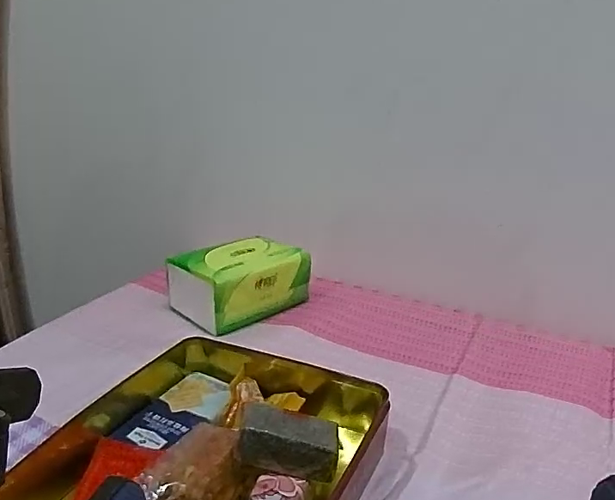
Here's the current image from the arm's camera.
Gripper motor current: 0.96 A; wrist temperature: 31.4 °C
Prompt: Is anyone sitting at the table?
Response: No, nobody is visible.

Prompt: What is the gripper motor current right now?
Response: The gripper motor current is 0.96 A.

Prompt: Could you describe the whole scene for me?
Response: A pink and white cloth covers a surface set against a plain pale wall. On it are a green and white tissue pack and a shiny gold tin holding a grey block and several colourful packets. Dark parts, probably of the gripper, show at the lower left edge.

Prompt: Would you say the point located at (280, 497) sits under 5.9 in away from the camera? Return a boolean.
Response: False

Prompt: So how far is the grey block located at (287, 442) from the green tissue box located at (240, 281) in inches?
Response: ~9.8 in

Prompt: Depth reading at the grey block located at (287, 442) in inches?
Response: ~11.7 in

